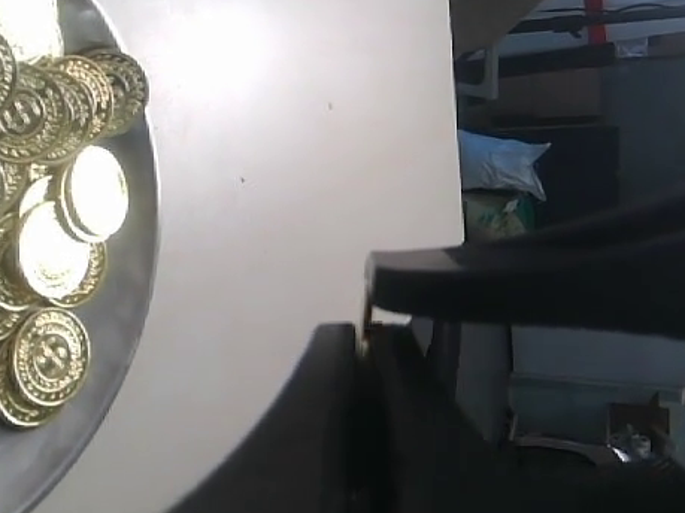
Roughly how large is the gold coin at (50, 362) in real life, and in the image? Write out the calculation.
True size ≈ 3.5 cm
Edges: (50, 309), (50, 406)
Size in pixels = 406 - 309 = 97 px
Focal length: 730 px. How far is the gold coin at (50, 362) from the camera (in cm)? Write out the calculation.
Depth = focal length · true size / size in pixels = 730 · 3.5 / 97 = 26.3 cm
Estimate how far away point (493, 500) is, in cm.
7.0
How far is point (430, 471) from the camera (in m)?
0.075
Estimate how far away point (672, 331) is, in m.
0.121
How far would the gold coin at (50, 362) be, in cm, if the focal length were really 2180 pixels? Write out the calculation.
Depth = focal length · true size / size in pixels = 2180 · 3.5 / 97 = 78.7 cm
